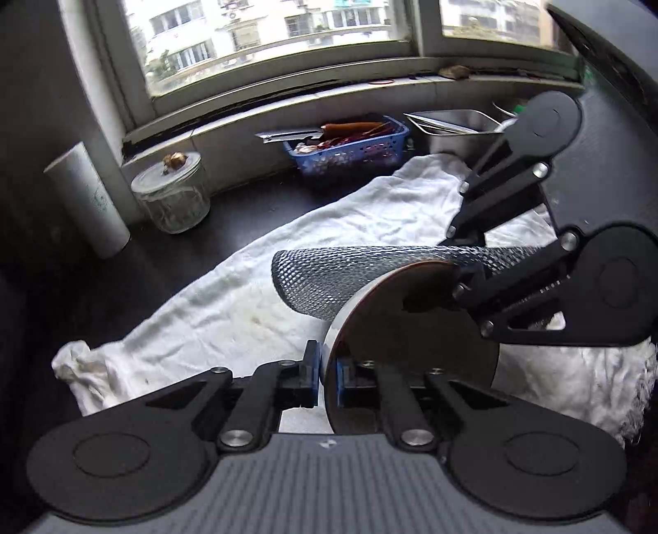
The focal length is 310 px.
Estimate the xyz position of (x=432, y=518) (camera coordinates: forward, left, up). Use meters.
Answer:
(0.037, -0.017, -0.041)

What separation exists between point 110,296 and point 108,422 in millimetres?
351

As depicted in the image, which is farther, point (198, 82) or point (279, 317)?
point (198, 82)

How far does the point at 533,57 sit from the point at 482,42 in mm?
167

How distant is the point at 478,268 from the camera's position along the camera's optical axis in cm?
13.3

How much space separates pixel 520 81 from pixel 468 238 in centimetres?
54.9

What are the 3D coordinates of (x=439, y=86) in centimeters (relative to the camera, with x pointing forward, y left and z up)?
(42.1, -18.8, 31.5)

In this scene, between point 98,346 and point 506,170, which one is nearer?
point 506,170

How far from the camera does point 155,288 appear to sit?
12.52 inches

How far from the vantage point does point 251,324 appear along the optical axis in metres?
0.260

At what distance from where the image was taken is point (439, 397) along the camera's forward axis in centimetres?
7.8

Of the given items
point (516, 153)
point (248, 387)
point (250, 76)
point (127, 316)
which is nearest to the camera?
point (248, 387)

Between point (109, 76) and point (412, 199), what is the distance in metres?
0.525

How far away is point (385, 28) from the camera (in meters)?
0.434

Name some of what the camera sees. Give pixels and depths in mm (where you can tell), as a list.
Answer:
- metal tray (452,123)
- mesh (370,275)
- white cloth (257,274): 301 mm
- bowl (411,329): 172 mm

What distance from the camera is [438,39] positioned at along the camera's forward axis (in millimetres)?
412

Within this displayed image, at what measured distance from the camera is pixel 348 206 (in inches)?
13.73

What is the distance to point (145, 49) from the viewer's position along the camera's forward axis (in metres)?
0.351
